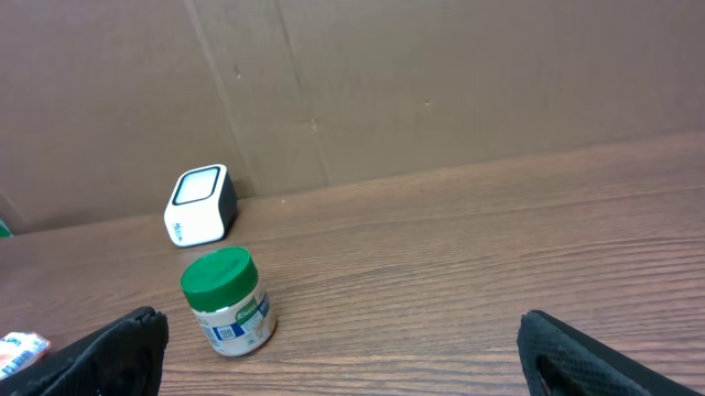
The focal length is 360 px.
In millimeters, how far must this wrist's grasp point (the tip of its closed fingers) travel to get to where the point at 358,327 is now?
259

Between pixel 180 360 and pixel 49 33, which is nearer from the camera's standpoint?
pixel 180 360

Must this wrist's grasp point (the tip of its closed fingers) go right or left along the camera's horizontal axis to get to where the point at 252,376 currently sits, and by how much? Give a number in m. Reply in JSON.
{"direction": "left", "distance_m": 0.085}

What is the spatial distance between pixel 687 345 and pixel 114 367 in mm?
346

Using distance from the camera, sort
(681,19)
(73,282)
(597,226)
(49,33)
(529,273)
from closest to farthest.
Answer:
1. (529,273)
2. (597,226)
3. (681,19)
4. (73,282)
5. (49,33)

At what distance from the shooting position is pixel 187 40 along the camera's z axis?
0.573m

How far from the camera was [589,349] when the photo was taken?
2.74 inches

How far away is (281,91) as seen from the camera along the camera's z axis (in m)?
0.593

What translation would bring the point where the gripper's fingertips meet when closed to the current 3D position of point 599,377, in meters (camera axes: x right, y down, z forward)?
(0.047, -0.001, -0.029)

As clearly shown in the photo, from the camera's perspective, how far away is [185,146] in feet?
2.195

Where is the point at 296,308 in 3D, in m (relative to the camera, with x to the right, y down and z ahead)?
(-0.056, 0.120, 0.382)

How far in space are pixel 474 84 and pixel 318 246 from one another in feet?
1.116

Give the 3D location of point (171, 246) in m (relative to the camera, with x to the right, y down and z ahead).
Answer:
(-0.292, 0.083, 0.583)

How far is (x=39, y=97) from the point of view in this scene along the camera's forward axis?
668mm

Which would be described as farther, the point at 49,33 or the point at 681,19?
the point at 49,33

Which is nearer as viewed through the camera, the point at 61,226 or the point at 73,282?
the point at 73,282

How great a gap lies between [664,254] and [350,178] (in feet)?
1.447

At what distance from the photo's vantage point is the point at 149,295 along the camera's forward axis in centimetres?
46.8

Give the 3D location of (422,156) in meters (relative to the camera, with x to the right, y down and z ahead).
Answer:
(0.125, -0.068, 0.611)

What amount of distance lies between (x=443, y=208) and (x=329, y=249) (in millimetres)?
166

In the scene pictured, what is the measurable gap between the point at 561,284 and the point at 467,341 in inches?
4.29

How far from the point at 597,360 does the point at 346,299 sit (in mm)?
323

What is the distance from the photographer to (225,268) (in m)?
0.324

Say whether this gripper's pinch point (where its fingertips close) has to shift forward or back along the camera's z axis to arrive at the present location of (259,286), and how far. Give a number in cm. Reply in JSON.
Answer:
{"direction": "forward", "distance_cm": 23.5}

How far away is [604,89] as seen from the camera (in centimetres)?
52.4

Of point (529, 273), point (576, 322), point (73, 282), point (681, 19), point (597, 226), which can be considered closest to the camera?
point (576, 322)

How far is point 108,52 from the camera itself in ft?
1.978
